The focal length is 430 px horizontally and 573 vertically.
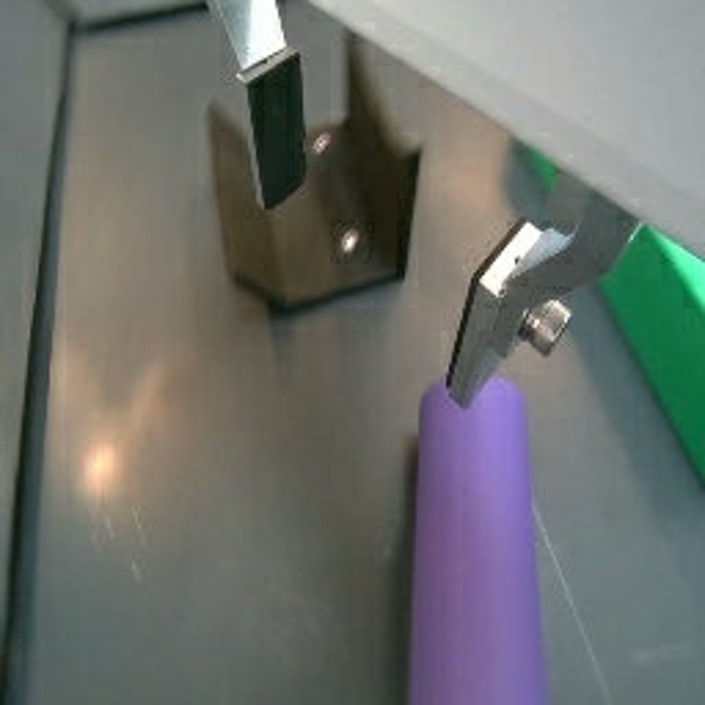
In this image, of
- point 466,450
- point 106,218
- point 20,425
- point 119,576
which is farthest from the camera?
point 106,218

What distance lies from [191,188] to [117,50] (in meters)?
0.165

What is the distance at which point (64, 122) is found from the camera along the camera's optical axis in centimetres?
34.3

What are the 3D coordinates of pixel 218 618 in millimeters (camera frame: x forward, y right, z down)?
(195, -57, 91)

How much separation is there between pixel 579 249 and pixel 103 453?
233mm

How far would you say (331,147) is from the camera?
31.7cm

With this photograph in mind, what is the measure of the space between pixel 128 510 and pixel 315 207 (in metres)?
0.178

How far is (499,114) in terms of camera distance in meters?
0.067

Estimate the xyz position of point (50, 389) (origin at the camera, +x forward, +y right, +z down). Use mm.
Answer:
(245, -169, 16)

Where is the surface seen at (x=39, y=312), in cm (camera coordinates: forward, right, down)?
(26.7, -19.1, -1.9)

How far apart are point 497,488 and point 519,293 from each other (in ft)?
0.279

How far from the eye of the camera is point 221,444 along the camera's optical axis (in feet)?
0.755

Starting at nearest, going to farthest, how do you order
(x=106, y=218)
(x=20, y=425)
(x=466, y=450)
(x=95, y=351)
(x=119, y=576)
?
1. (x=466, y=450)
2. (x=119, y=576)
3. (x=20, y=425)
4. (x=95, y=351)
5. (x=106, y=218)

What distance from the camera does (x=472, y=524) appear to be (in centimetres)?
16.4

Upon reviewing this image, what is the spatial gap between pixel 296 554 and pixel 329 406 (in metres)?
0.062

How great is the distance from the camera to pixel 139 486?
22.1 centimetres

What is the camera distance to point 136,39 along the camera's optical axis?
15.38 inches

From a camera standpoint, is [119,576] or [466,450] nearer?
[466,450]

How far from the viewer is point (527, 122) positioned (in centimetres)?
6.5

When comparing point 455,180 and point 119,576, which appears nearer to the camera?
point 119,576

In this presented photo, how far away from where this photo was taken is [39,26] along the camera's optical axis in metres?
0.370

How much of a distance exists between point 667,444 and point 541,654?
132mm

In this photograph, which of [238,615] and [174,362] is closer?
[238,615]
